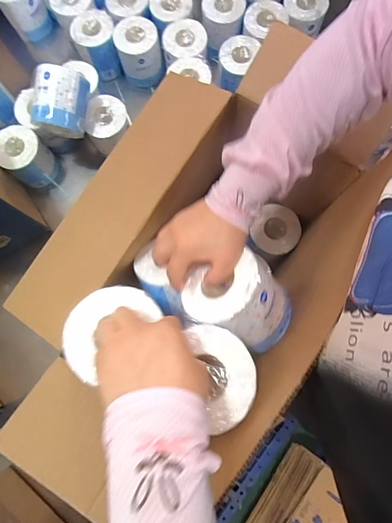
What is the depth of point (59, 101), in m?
0.600
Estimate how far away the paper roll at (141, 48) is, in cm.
78.5
